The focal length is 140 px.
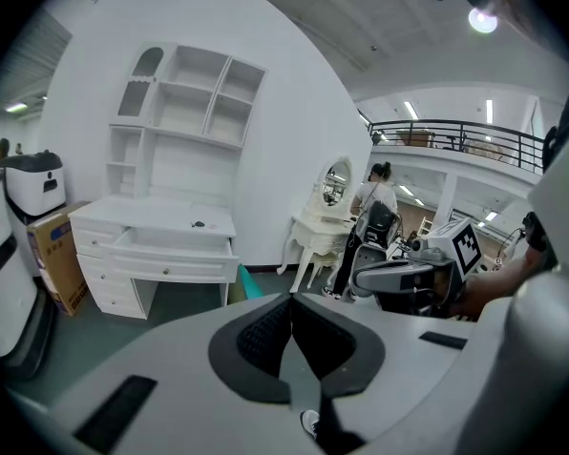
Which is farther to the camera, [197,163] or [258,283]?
[258,283]

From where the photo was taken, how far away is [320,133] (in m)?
1.369

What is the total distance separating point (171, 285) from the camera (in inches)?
43.36

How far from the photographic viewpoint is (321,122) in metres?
1.323

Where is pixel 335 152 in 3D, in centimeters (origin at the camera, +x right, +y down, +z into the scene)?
(60.8, -90.3, 154.0)

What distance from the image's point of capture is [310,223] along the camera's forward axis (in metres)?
1.455

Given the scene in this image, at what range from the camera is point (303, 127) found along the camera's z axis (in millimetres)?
1272

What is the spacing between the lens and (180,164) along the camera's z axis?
97.0 centimetres

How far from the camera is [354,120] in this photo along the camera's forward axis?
4.850 feet

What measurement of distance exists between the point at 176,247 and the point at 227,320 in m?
0.852

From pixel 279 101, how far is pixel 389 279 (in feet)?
5.101

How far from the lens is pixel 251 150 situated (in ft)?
3.848

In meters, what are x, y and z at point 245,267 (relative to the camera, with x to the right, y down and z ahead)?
(-0.444, 0.461, 1.604)

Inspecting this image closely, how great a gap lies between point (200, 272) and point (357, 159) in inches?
83.24

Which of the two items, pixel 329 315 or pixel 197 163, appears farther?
pixel 197 163

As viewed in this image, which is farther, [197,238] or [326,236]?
[326,236]

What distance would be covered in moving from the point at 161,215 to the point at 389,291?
1029 millimetres

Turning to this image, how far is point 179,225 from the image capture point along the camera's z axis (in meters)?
0.665

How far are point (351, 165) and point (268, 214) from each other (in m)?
1.255

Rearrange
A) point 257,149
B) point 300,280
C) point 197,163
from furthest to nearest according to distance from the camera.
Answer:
point 300,280, point 257,149, point 197,163

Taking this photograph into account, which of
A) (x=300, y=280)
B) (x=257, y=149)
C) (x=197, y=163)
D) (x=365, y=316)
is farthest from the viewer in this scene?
(x=300, y=280)

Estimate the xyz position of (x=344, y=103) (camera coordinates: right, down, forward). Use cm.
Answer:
(71.5, -150.4, 132.8)

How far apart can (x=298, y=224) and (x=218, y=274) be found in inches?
42.27
